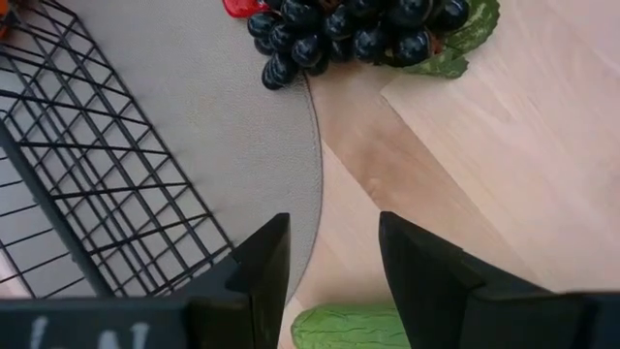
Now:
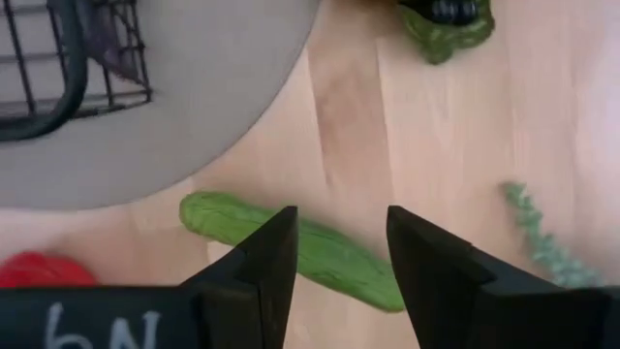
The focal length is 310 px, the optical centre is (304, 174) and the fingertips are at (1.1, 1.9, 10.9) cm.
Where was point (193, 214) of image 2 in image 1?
[302, 342]
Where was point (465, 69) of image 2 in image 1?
[496, 56]
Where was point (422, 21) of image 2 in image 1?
[401, 67]
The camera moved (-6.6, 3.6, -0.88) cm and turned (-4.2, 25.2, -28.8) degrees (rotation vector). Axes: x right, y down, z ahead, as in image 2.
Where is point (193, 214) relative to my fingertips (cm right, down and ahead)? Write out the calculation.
Same point in image 1: (302, 342)
Lens distortion: small
With the camera's turn undone = (302, 342) rotated by (4.2, -25.2, 28.8) degrees = (73, 279)
Parallax in x = 73 - 193 = -120 px
Pixels from centre = 73 - 304 = -231 px
Depth = (focal length × move right - pixels from centre × move ahead) / parallax = (310 × (-6.6) - (-231) × (-0.88)) / (-120) = (-2046 - 203.28) / (-120) = -2249.28 / (-120) = 18.7 cm
Right of the camera = (x - centre x) × depth / focal length = (193 - 304) × 18.7 / 310 = -6.7 cm
Down from the camera = (y - centre y) × depth / focal length = (214 - 174) × 18.7 / 310 = 2.4 cm
From the fingertips = (right, down, depth) - fingertips = (-6.7, 2.4, 18.7) - (1.1, 1.9, 10.9) = (-7.8, 0.5, 7.8) cm
Would the fingertips close on that exact spot? no
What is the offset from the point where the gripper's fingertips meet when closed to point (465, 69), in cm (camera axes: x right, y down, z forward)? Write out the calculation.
Same point in image 1: (496, 56)
Lens distortion: small
With the camera's turn undone = (496, 56) rotated by (4.2, -25.2, 28.8) degrees = (377, 114)
Parallax in x = 377 - 465 = -88 px
Pixels from centre = 377 - 304 = 73 px
Depth = (focal length × move right - pixels from centre × move ahead) / parallax = (310 × (-6.6) - 73 × (-0.88)) / (-88) = (-2046 - (-64.24)) / (-88) = -1981.76 / (-88) = 22.5 cm
Right of the camera ≈ 11.8 cm
Down from the camera ≈ -7.7 cm
From the fingertips = (right, down, depth) - fingertips = (11.8, -7.7, 22.5) - (1.1, 1.9, 10.9) = (10.7, -9.6, 11.6) cm
Would the fingertips close on that exact spot? no
